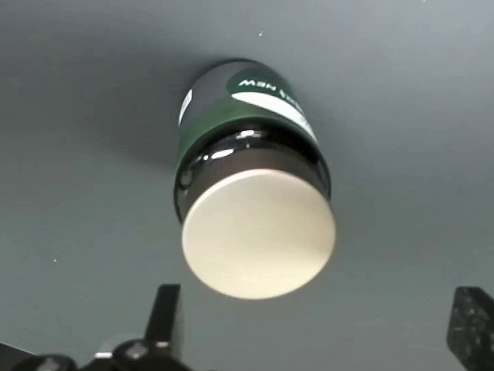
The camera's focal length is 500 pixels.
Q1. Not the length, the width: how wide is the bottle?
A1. ~0.06 m

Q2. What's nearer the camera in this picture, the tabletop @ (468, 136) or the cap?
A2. The cap

